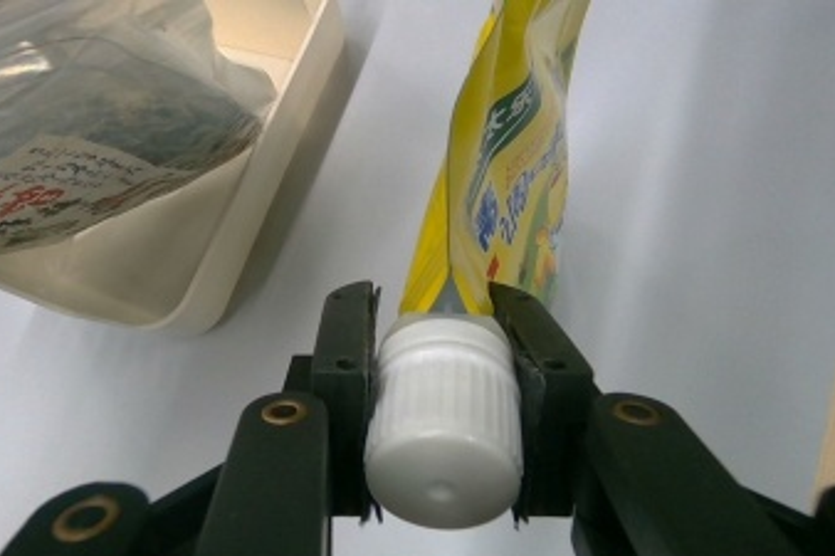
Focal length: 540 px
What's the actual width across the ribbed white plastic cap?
0.021 m
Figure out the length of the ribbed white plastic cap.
0.032 m
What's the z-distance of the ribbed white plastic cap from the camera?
0.075 m
